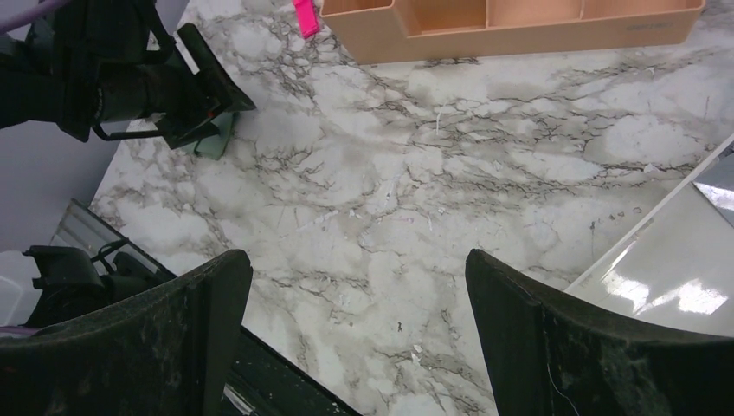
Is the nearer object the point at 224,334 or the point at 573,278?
the point at 224,334

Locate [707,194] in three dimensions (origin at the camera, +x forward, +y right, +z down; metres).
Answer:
(0.288, 0.262, -0.012)

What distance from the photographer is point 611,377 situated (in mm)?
59

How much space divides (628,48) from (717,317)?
0.23 m

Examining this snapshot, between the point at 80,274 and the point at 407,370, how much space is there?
1.220 ft

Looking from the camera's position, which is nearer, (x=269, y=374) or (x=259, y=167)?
(x=269, y=374)

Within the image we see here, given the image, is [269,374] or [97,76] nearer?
[97,76]

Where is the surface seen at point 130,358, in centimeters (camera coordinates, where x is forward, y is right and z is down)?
(7.6, -4.9, 3.0)

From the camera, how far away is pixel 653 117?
1.040 feet

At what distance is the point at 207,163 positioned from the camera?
1.760ft

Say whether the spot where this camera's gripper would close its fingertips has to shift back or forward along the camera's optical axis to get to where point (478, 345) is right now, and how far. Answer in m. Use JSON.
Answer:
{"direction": "forward", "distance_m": 0.185}

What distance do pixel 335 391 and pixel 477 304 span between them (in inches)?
11.75

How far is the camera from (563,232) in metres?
0.33

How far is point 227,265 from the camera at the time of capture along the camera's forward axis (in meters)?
0.13

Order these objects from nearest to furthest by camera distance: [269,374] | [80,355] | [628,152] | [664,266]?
1. [80,355]
2. [664,266]
3. [628,152]
4. [269,374]

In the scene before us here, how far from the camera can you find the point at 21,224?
2.017ft

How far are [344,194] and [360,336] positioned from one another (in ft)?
0.51

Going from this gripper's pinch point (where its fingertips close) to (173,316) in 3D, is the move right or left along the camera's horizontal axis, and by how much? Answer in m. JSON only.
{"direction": "left", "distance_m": 0.043}

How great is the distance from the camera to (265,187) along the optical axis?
0.48 metres

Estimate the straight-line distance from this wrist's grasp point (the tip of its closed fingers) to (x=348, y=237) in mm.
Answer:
265

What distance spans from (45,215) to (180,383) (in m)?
0.74

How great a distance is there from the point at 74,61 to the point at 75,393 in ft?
1.07

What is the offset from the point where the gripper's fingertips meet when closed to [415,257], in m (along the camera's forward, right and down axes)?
(0.228, 0.052, 0.029)

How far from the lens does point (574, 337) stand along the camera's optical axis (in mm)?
70

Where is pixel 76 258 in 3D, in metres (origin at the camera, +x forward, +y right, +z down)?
(0.429, -0.339, 0.056)

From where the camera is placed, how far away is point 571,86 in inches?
13.82

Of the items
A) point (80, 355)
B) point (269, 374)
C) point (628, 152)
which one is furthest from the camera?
point (269, 374)
